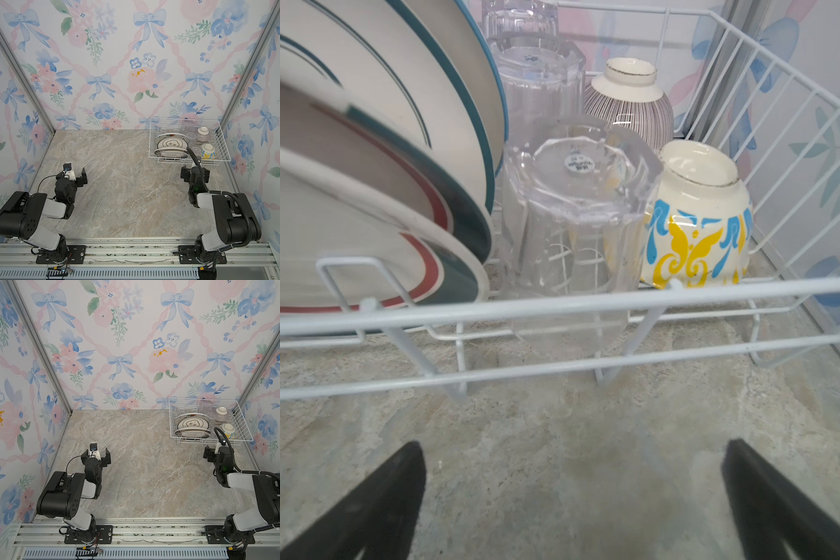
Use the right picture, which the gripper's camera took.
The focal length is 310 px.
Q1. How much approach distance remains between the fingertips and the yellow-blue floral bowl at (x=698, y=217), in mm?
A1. 123 mm

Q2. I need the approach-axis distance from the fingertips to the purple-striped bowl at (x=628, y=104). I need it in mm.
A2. 265 mm

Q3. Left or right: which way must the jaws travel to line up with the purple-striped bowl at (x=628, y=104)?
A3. right

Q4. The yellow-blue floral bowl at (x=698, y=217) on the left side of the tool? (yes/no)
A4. no

